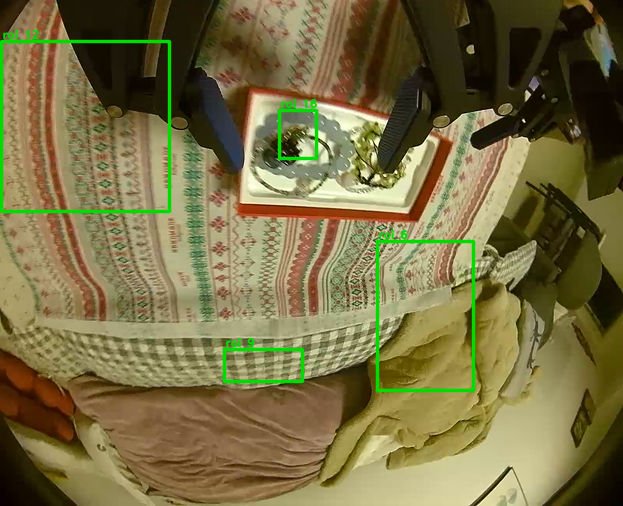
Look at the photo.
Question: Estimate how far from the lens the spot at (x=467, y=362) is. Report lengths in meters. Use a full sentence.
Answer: In this image, the depth of the spot at (x=467, y=362) is roughly 0.534 m.

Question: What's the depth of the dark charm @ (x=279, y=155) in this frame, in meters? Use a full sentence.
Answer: The camera sees the dark charm @ (x=279, y=155) at a depth of 0.160 m.

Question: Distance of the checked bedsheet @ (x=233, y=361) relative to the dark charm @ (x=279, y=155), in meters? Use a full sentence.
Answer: A straight line from the dark charm @ (x=279, y=155) to the checked bedsheet @ (x=233, y=361) would be 0.323 m long.

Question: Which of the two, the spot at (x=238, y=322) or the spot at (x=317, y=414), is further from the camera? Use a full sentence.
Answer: Of the spot at (x=238, y=322) and the spot at (x=317, y=414), the more distant from the viewpoint is the spot at (x=317, y=414).

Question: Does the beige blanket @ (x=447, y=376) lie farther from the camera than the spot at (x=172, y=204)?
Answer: Yes.

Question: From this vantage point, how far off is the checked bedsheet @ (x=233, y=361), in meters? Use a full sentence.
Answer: Judging by eye, the checked bedsheet @ (x=233, y=361) is 0.326 m from the camera.

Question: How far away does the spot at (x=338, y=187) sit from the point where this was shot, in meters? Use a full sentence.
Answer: The picture puts the spot at (x=338, y=187) at a depth of 0.206 m.

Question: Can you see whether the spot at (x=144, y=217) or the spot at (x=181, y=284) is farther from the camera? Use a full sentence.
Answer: Out of the spot at (x=144, y=217) and the spot at (x=181, y=284), the one further from the camera is the spot at (x=181, y=284).

